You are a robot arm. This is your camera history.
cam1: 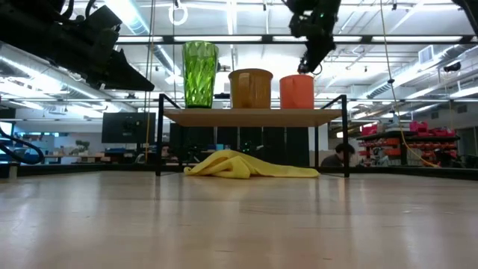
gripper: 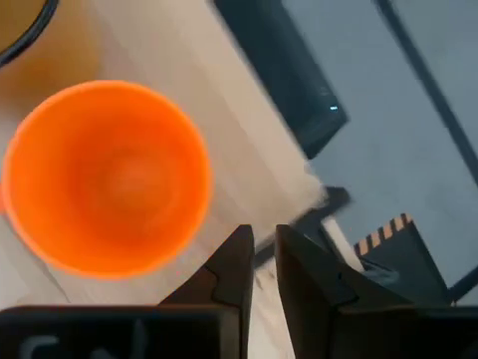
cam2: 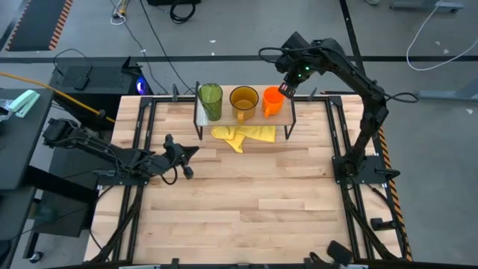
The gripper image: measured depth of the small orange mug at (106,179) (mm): 171
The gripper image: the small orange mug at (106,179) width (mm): 82
